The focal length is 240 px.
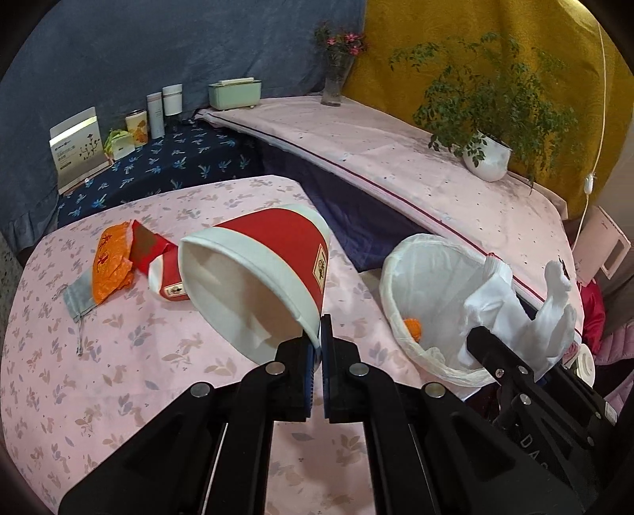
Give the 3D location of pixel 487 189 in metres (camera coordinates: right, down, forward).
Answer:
(0.490, -0.195, 0.561)

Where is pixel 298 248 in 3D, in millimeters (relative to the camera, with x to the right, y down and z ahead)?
(-9, -4, 113)

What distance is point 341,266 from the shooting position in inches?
12.82

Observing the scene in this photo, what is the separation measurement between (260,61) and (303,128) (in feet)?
1.82

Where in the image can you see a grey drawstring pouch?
(77, 297)

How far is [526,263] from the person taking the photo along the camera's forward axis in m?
0.34

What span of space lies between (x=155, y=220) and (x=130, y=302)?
6.64 inches

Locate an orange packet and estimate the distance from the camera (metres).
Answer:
[109, 262], 0.237 metres

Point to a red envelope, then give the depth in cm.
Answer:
[149,246], 26.7 cm

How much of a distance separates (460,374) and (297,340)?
22.5 centimetres

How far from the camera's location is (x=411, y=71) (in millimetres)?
765

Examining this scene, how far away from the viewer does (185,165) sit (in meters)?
0.60

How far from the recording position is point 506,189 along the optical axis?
609 millimetres

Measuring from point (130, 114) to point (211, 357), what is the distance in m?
0.92

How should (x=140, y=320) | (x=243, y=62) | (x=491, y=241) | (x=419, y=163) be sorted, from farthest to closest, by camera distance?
(x=243, y=62) > (x=419, y=163) > (x=491, y=241) > (x=140, y=320)

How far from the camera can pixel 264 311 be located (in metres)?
0.14

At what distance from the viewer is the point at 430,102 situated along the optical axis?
0.58m

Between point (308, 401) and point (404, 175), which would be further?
point (404, 175)

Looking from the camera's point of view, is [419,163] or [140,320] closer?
[140,320]

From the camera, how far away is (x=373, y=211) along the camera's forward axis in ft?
2.15
